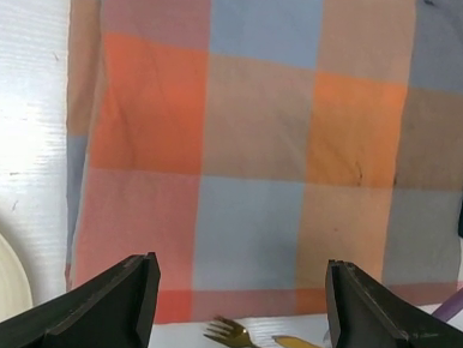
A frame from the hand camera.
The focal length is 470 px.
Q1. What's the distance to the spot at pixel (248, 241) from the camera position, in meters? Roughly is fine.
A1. I'd say 0.43 m.

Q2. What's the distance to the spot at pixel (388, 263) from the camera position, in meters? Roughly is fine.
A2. I'd say 0.48 m.

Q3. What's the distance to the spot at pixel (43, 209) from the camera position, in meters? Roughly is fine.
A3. I'd say 0.38 m.

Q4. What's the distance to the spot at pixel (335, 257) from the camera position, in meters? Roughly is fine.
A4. I'd say 0.46 m.

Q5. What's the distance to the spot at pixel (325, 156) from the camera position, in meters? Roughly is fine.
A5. I'd say 0.45 m.

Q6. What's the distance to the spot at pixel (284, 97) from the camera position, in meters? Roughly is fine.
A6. I'd say 0.43 m.

